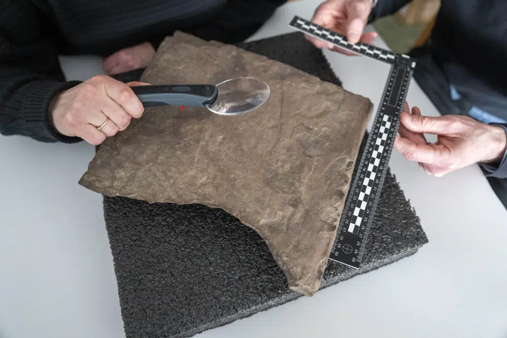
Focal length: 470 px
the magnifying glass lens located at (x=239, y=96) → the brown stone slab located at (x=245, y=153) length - 0.077 metres.
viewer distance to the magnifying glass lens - 0.571 metres.
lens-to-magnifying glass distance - 0.518 metres.
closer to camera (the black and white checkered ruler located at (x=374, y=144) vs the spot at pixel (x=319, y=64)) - The black and white checkered ruler located at (x=374, y=144).
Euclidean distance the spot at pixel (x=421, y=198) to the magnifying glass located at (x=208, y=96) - 0.327 metres.
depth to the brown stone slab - 0.542 metres.
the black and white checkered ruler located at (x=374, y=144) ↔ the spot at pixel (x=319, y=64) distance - 0.174 metres.
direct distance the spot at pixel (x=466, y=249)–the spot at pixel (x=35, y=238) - 0.561 metres.
